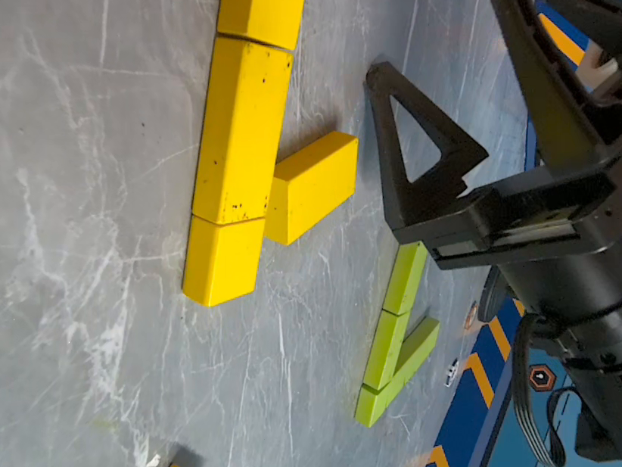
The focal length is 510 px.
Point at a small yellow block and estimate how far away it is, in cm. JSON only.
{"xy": [222, 265], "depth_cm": 19.0}
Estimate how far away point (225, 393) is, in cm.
24.6
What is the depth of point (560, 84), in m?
0.171
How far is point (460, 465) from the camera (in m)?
0.838
